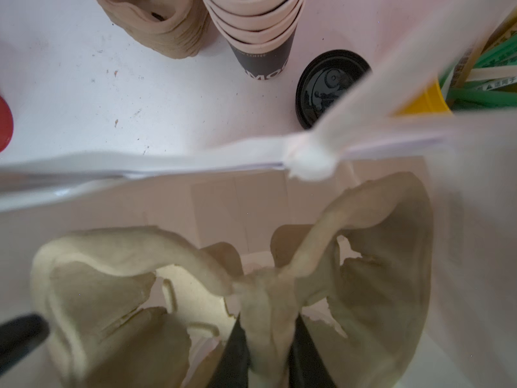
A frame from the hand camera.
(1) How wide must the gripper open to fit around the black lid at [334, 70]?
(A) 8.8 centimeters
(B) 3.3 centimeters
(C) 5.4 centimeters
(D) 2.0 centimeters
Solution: (C)
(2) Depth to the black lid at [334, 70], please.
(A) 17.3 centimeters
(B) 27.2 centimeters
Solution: (B)
